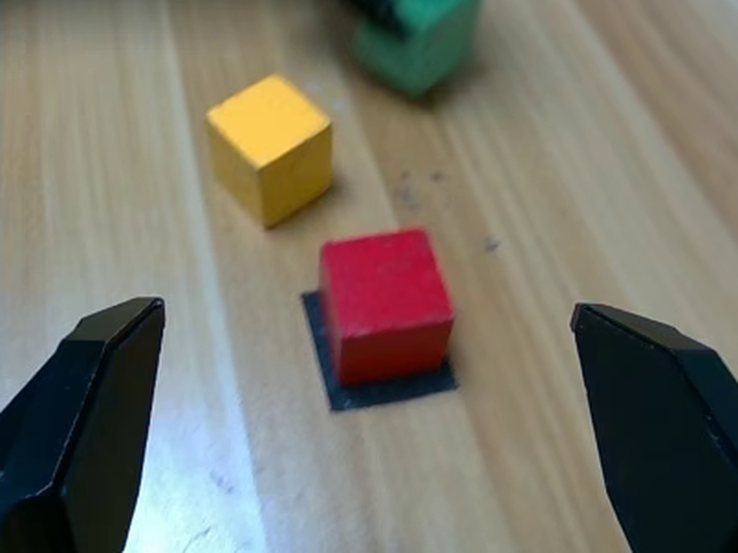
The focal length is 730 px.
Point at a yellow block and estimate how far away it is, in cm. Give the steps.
Position in the image: (268, 134)
Endpoints: (238, 94), (309, 201)
Apparent span = √((309 - 238)² + (201 - 94)²) = 128 px
Physical span ≈ 5.3 cm
Distance from the camera = focal length · physical span / apparent span = 730 · 5.3 / 128 = 30.2 cm
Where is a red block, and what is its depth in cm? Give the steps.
Position in the image: (381, 286)
Endpoints: (375, 236), (399, 375)
Apparent span = √((399 - 375)² + (375 - 236)²) = 141 px
Physical span ≈ 5.2 cm
Distance from the camera = focal length · physical span / apparent span = 730 · 5.2 / 141 = 26.9 cm
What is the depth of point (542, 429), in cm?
25.6
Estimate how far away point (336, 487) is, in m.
0.247
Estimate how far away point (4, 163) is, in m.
0.327
